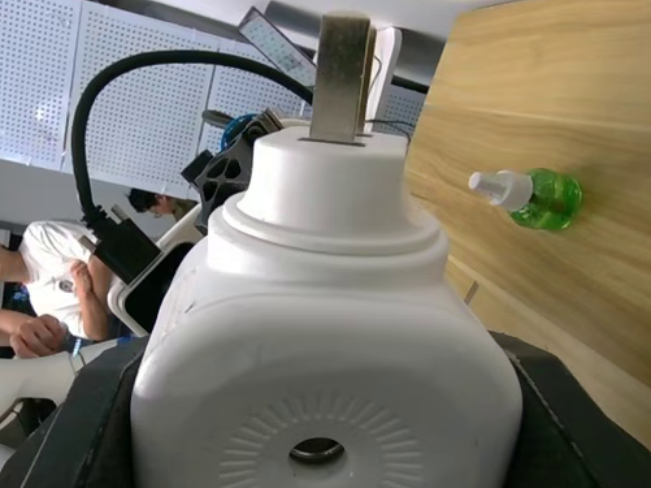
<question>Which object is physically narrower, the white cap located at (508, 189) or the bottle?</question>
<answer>the white cap</answer>
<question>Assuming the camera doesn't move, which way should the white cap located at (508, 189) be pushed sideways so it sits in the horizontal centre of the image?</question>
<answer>left</answer>
